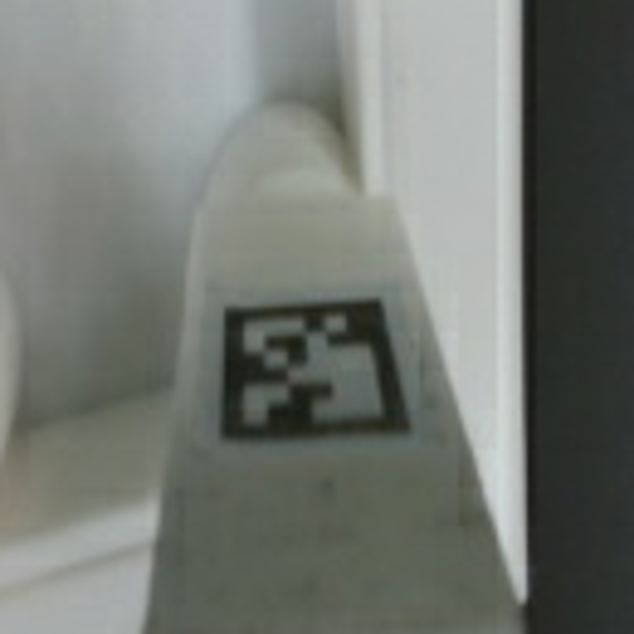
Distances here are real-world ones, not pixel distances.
Compute the norm of the vector from the spot at (465, 70) to the spot at (36, 436). No need to be exact. Write numbers in words. ninety-one millimetres
Compute the norm of the vector from the spot at (460, 143) to the spot at (441, 573). No need to be exact. Write numbers in words. sixty-five millimetres
Compute the norm of the vector from the spot at (129, 451) to the spot at (138, 260). No need to be exact. Write numbers in words. twenty-one millimetres
am i right that the spot at (441, 573) is further from camera than the spot at (129, 451) no
the depth at the spot at (460, 143)? No need to be exact. Write numbers in words. one hundred twenty-three millimetres
closer one? the spot at (451, 197) / the spot at (36, 436) the spot at (451, 197)
what's the gap in depth from the spot at (465, 70) to the spot at (138, 260)
No need to be exact. Write numbers in words. twenty-eight millimetres
